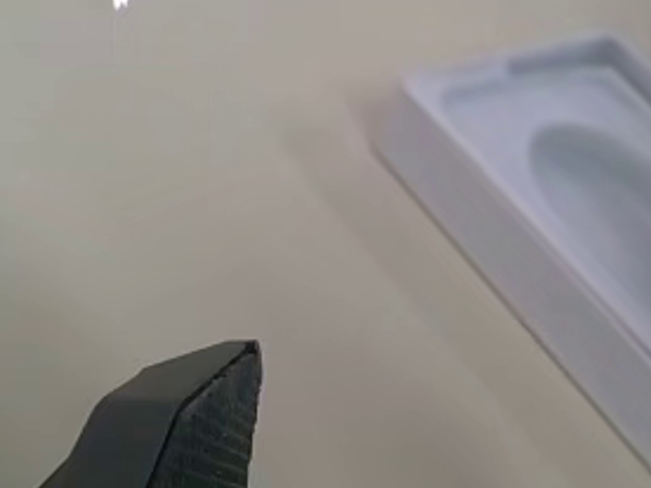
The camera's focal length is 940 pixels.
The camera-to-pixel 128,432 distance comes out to 7.6 cm.
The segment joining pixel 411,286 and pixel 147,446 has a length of 15.0 cm.
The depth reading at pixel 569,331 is 21.2 cm.
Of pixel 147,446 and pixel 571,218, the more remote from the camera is pixel 571,218.
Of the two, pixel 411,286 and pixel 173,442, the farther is pixel 411,286.
